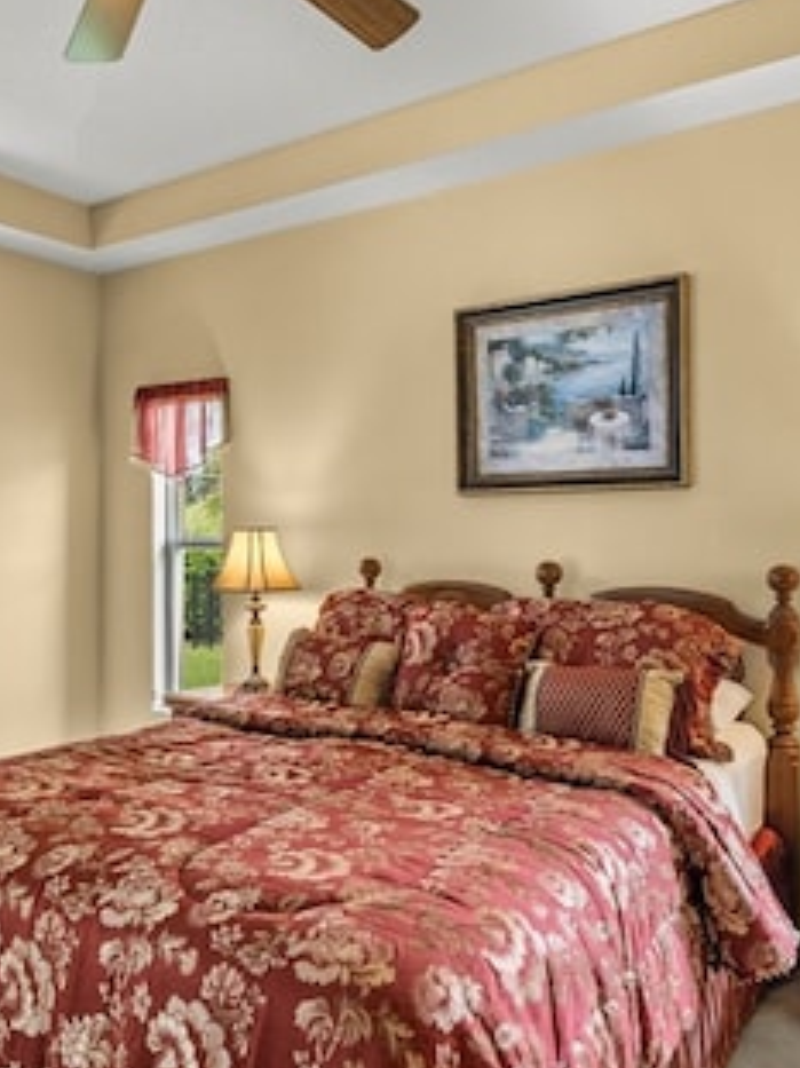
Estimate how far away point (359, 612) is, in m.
3.613
